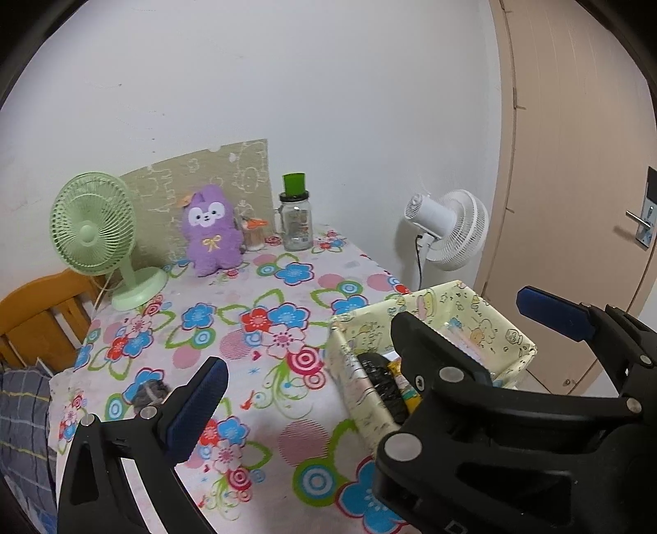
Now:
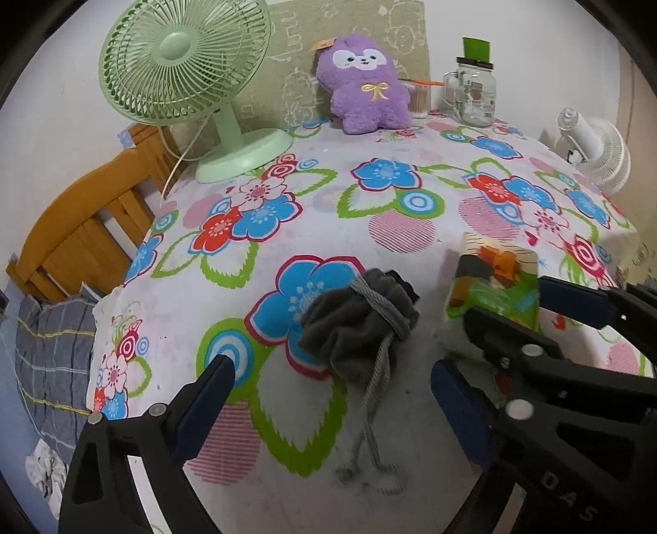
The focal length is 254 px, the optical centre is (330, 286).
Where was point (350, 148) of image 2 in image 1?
[191, 293]
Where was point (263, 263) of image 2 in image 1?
[132, 370]
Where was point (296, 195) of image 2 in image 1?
[153, 331]
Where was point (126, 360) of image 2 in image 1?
[77, 408]
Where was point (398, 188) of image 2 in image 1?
[198, 328]
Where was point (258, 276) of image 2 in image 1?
[129, 376]
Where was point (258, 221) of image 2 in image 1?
[134, 346]
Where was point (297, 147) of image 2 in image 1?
[167, 288]
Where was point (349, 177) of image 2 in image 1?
[179, 320]
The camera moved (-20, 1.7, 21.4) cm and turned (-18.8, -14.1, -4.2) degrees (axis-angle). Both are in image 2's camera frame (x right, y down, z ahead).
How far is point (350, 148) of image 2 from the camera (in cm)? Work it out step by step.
In image 1: (191, 293)
Lens distortion: too large to triangulate
Depth ~ 31.8 cm
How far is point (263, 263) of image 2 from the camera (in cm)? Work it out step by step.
In image 1: (132, 370)
Lens distortion: too large to triangulate
Depth ~ 20.0 cm
